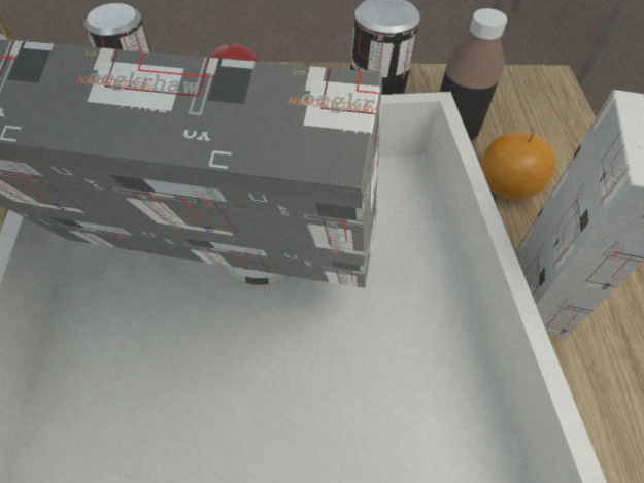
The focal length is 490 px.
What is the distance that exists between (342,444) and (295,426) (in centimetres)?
3.7

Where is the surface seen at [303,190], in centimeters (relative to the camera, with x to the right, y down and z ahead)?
(-0.8, -2.3, 21.7)

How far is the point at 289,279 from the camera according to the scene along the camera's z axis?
0.45m

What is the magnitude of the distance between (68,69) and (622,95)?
0.34 meters

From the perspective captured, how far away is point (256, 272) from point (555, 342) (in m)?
0.26

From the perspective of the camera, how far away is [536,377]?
13.16 inches

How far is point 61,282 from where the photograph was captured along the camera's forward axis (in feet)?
1.44

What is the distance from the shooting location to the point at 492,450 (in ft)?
1.20

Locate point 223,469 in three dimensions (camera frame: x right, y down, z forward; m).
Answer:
(-0.071, 0.164, 0.351)

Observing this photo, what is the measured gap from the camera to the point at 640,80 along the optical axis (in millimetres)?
1920

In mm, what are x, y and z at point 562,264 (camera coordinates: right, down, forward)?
(171, 16, 358)

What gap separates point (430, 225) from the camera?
49.0 centimetres

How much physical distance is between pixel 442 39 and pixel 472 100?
5.717 ft

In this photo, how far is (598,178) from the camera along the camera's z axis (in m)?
0.33

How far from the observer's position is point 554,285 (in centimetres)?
36.9

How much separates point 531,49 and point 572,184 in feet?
6.33

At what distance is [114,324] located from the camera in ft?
1.36
